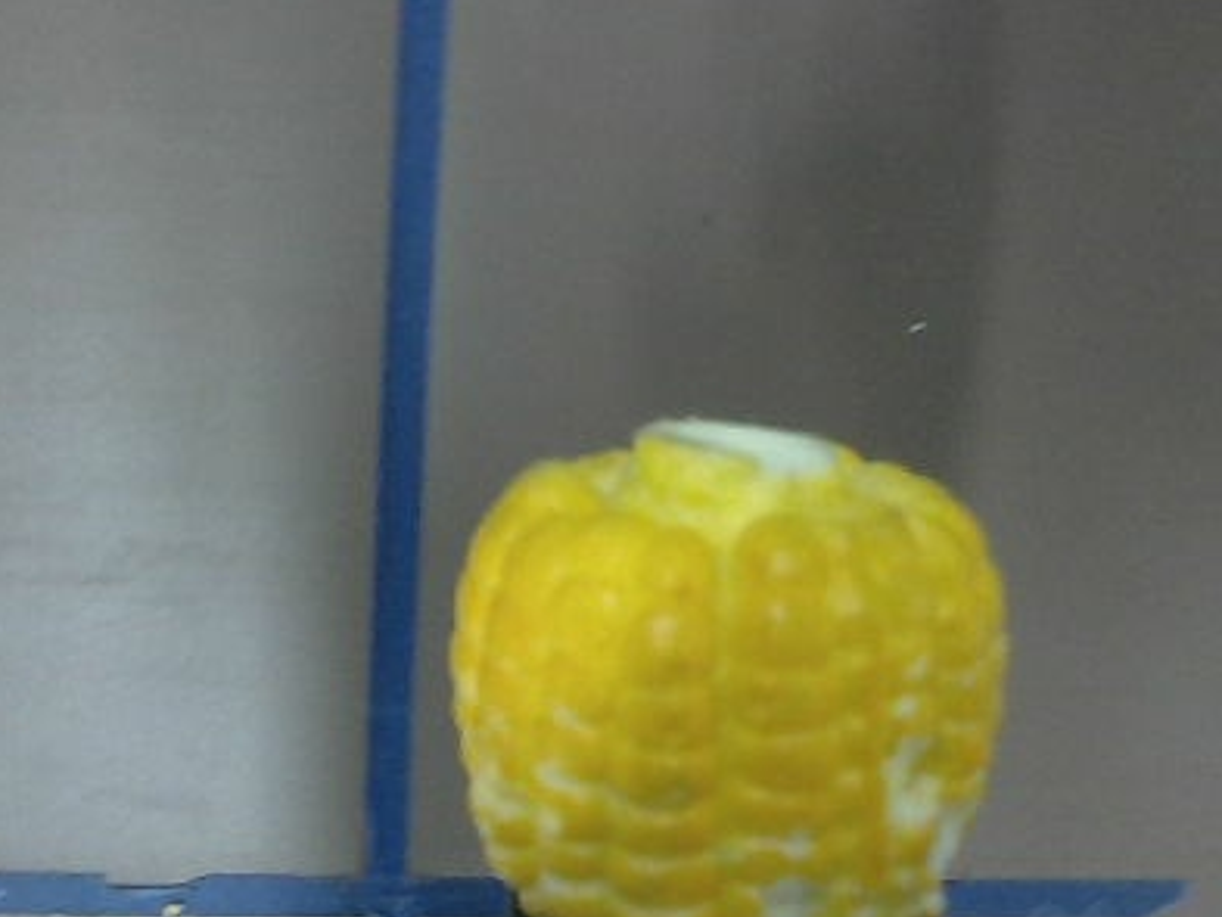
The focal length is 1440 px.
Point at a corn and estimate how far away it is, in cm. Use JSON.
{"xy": [735, 645], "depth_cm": 11.5}
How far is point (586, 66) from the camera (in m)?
0.300
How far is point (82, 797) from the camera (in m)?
0.318
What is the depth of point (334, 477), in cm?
31.0
